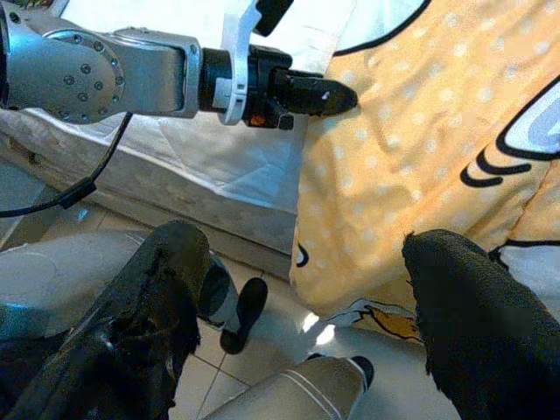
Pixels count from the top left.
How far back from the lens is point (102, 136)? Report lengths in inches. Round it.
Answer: about 20 in
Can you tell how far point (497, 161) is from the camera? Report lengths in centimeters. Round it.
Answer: about 26 cm
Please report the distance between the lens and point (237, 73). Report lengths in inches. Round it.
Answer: about 10 in
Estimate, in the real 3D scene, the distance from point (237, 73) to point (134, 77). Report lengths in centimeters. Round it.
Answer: about 7 cm
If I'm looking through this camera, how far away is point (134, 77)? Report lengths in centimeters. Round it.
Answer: about 23 cm
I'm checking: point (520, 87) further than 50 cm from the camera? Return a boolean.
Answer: false
